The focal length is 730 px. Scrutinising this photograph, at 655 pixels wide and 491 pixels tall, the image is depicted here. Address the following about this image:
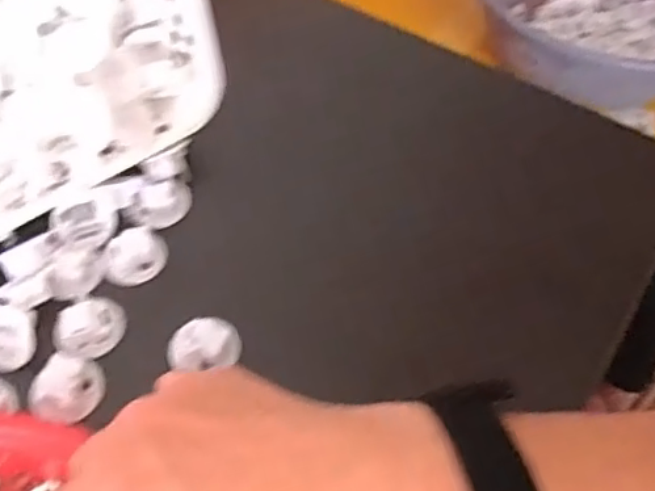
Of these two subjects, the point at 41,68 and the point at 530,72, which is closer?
the point at 41,68

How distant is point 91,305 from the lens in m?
0.364

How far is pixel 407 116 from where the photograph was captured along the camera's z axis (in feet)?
1.579

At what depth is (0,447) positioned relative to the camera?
1.069ft

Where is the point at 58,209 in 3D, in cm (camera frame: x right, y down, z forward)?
(-14.6, -2.0, 38.3)

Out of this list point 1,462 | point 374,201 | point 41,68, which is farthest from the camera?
point 374,201

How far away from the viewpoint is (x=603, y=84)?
789 mm

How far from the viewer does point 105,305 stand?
37.0 cm

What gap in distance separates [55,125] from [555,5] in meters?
0.716

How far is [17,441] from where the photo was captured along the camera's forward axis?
32.7 cm

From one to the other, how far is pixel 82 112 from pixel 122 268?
8.8 centimetres

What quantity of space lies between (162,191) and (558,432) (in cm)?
25.8

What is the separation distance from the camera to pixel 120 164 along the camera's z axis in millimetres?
398

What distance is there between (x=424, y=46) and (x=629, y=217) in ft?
0.565

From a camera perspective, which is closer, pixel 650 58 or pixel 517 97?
pixel 517 97

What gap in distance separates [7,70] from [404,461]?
0.291 m

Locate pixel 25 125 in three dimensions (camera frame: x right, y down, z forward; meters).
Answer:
(-0.162, -0.064, 0.374)

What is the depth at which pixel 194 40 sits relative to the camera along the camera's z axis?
405 mm

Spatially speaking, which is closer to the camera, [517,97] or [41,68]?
[41,68]

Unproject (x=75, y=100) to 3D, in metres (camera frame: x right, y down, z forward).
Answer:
(-0.138, -0.079, 0.382)

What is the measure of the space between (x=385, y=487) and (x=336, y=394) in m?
0.195

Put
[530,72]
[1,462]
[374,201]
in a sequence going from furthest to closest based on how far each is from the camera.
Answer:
[530,72]
[374,201]
[1,462]

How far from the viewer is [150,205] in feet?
1.328
